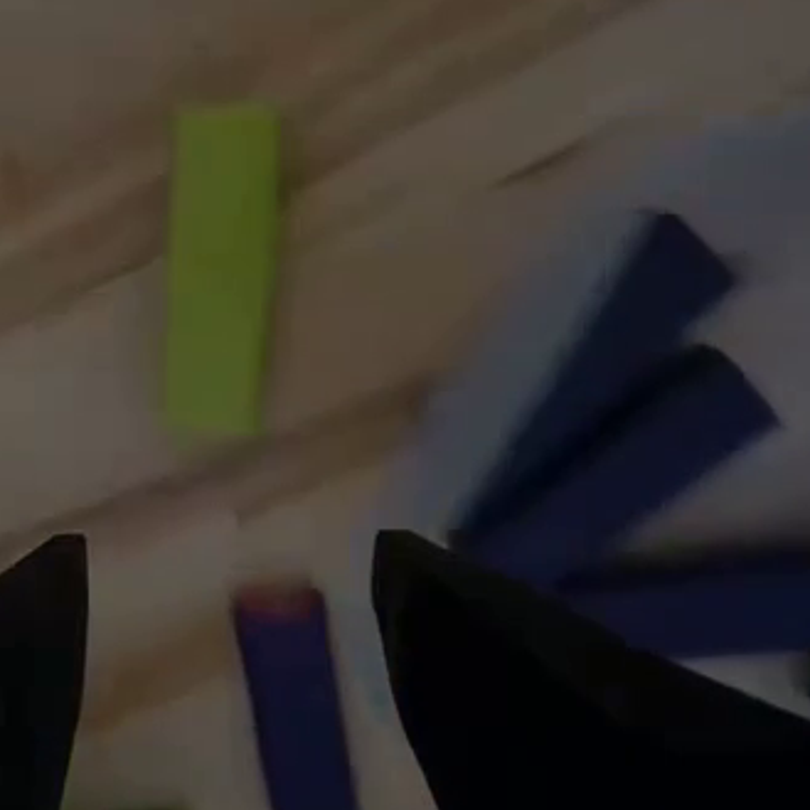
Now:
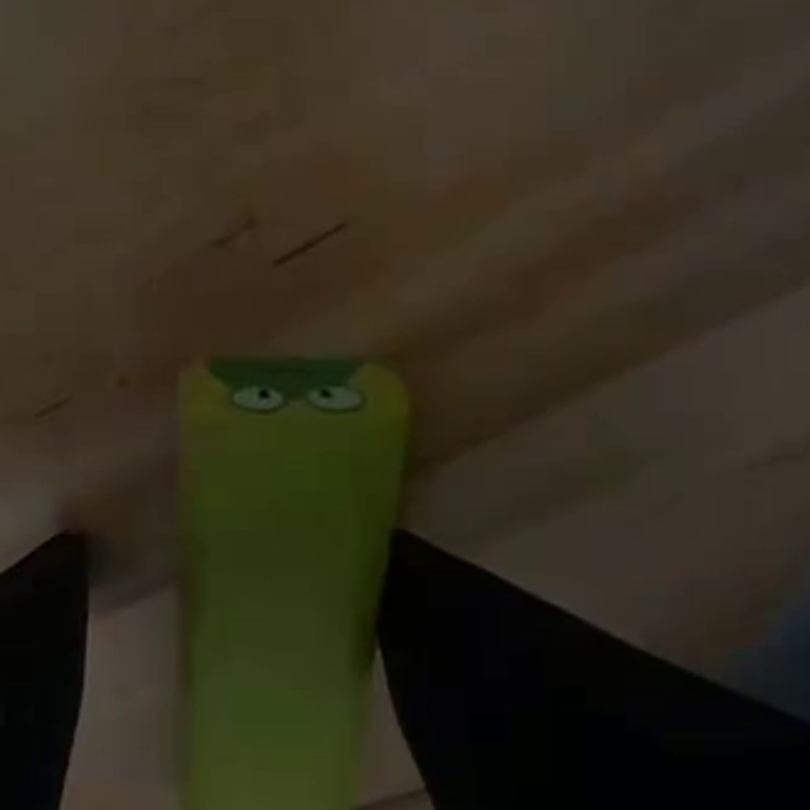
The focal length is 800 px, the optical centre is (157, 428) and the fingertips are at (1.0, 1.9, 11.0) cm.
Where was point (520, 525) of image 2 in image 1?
[346, 228]
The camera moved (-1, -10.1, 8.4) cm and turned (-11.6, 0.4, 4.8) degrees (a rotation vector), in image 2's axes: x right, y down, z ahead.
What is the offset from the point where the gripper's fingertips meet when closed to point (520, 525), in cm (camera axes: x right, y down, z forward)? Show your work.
Match in image 1: (346, 228)
Lens distortion: small
Corrected for the turn = (346, 228) rotated by (11.6, -0.4, -4.8) degrees = (329, 28)
Shift in y = 28 - 525 = -497 px
Pixels from centre = 28 - 428 = -400 px
Depth = (focal length · move down - pixels from centre · move ahead) / shift = (800 · (-10.1) - (-400) · 8.4) / (-497) = (-8080 - (-3360)) / (-497) = -4720 / (-497) = 9.5 cm
Right of the camera = (x - centre x) · depth / focal length = (520 - 157) · 9.5 / 800 = 4.3 cm
Down from the camera = (y - centre y) · depth / focal length = (525 - 428) · 9.5 / 800 = 1.2 cm
From the fingertips = (right, down, depth) - fingertips = (4.3, 1.2, 9.5) - (1.0, 1.9, 11.0) = (3.3, -0.7, -1.5) cm
Would closing now pinch that exact spot? maybe
